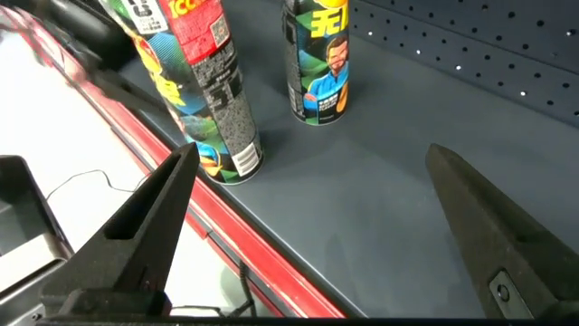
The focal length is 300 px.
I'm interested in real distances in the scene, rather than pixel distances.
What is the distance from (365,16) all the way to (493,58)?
0.545 feet

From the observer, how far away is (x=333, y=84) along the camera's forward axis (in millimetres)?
297

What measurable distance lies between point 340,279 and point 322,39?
20.1cm

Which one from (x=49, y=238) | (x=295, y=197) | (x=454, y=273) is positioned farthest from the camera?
(x=49, y=238)

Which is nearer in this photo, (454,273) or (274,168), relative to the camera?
(454,273)

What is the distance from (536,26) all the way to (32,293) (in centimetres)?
66.3

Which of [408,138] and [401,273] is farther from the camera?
[408,138]

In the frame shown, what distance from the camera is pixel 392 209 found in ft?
0.87

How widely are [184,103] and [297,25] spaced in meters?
0.12

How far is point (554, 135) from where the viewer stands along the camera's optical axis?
297 mm

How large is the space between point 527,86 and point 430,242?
8.11 inches

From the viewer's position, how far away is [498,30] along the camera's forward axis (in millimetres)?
300

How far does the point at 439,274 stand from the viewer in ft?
0.76

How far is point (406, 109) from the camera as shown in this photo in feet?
1.09

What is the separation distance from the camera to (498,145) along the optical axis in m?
0.30

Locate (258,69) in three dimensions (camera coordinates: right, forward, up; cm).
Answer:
(-3.8, 39.7, 12.4)

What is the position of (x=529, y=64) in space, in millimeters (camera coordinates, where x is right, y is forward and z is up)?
(243, 297, 98)

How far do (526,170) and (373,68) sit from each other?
0.646 ft

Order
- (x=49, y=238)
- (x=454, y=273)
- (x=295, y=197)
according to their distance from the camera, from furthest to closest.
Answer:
(x=49, y=238) → (x=295, y=197) → (x=454, y=273)

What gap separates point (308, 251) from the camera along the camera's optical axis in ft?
0.82

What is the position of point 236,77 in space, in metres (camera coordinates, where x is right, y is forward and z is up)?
(-0.037, 0.216, 0.062)

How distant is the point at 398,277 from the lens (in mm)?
233

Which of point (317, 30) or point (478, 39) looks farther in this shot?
point (478, 39)
